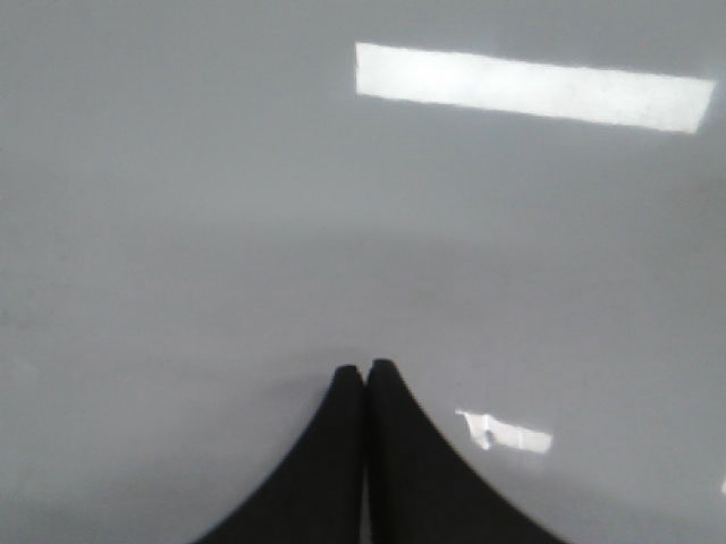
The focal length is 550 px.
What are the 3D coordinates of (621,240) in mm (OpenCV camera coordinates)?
(74, -6, 164)

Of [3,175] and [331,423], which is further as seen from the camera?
[3,175]

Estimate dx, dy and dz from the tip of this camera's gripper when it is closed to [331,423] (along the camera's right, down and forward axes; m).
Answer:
(-0.006, -0.005, -0.026)

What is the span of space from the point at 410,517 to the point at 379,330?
98 millimetres

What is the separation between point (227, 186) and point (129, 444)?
0.080 metres

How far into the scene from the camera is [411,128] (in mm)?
173

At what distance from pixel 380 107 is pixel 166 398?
10.9 cm

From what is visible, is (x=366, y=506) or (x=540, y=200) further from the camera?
(x=540, y=200)

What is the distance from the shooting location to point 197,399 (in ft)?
0.534

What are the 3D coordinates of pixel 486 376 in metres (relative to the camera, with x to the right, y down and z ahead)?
(0.034, 0.033, 0.159)

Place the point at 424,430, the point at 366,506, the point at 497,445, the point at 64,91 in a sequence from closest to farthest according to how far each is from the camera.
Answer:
the point at 424,430 → the point at 366,506 → the point at 497,445 → the point at 64,91

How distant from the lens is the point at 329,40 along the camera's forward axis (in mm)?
177

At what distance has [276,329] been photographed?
165 millimetres

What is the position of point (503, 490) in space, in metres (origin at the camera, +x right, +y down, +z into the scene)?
(0.037, 0.062, 0.151)

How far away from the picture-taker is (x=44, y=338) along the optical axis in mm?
167

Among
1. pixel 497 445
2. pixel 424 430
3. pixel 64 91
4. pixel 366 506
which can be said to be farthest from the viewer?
pixel 64 91

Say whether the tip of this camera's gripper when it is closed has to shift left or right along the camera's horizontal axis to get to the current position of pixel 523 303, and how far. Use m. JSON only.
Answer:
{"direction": "right", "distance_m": 0.045}

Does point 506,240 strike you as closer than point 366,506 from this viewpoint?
No

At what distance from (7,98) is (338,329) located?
129mm

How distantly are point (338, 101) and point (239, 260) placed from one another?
0.192 ft

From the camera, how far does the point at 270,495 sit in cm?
7.3

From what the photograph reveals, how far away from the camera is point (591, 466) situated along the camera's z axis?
154 mm

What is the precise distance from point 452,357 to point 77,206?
123 millimetres

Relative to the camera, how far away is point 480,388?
15.9 centimetres

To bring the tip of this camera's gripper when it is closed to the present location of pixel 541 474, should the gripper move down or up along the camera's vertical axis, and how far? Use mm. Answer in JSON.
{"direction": "down", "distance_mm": 27}

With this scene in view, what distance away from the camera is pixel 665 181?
167 mm

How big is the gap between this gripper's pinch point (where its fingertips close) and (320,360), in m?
0.048
